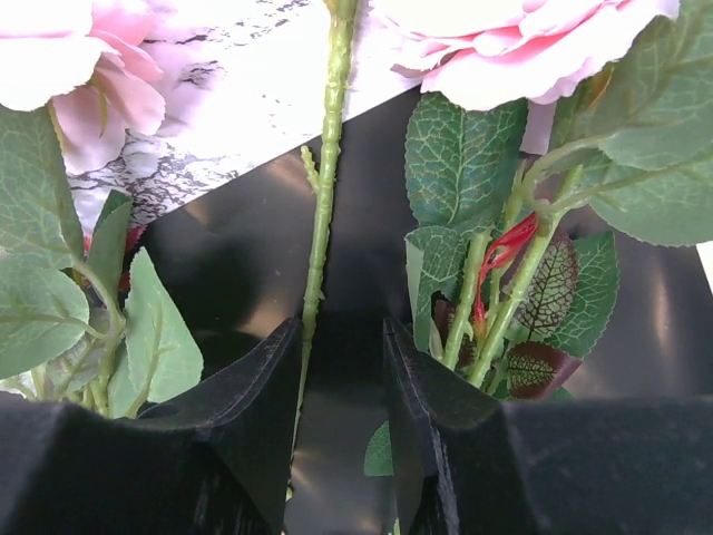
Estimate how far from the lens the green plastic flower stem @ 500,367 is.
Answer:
It's 144 mm away.
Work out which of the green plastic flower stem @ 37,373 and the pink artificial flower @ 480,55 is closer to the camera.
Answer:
Should be the pink artificial flower.
